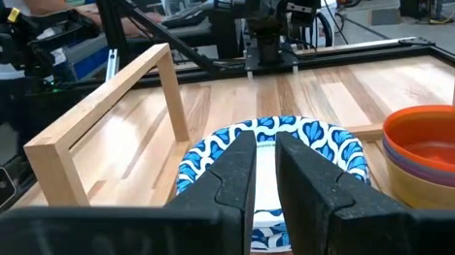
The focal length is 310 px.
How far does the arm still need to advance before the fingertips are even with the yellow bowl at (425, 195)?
5.3 in

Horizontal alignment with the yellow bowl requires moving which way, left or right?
right

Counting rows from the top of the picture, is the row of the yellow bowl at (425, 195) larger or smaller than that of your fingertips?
larger

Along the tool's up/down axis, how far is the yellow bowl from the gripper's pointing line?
down: 5.1 in

